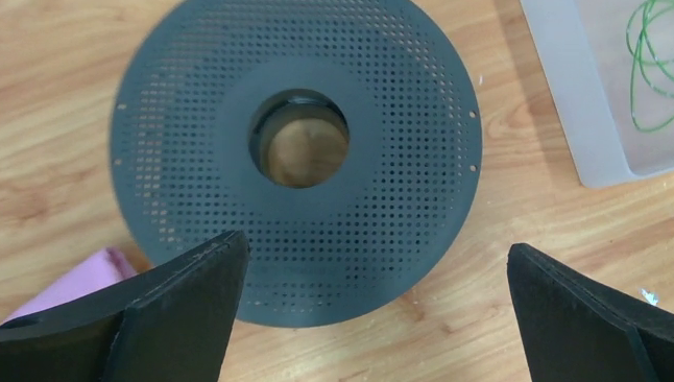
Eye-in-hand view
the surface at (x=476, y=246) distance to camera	0.298 m
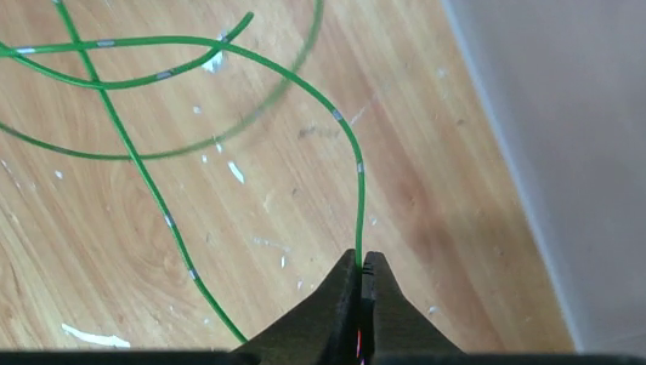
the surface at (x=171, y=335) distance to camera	0.228 m
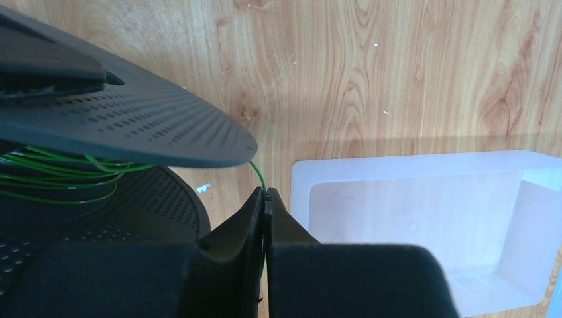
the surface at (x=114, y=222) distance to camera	0.130 m
